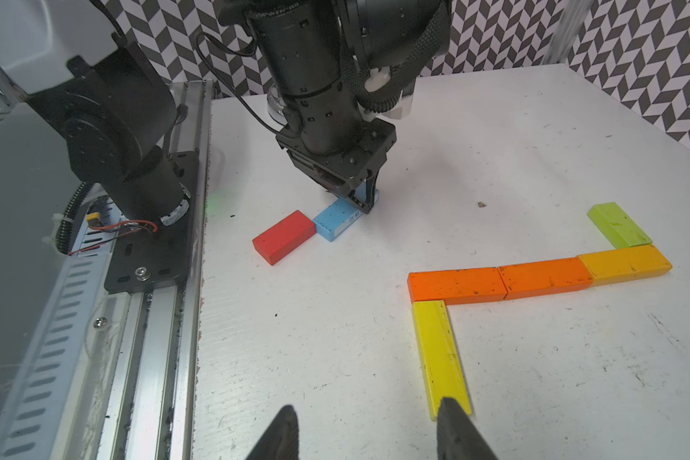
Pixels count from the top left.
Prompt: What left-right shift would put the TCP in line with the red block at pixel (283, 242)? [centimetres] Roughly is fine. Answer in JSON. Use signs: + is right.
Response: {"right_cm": -7}

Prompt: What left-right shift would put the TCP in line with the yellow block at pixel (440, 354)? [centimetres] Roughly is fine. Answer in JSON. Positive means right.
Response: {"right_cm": 7}

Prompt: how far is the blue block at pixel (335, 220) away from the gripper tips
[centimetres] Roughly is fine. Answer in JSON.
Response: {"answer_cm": 25}

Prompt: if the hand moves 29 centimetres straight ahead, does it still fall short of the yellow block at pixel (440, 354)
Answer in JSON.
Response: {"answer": false}

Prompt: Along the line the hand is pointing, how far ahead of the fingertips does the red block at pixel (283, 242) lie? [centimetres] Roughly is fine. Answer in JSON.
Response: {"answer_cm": 22}

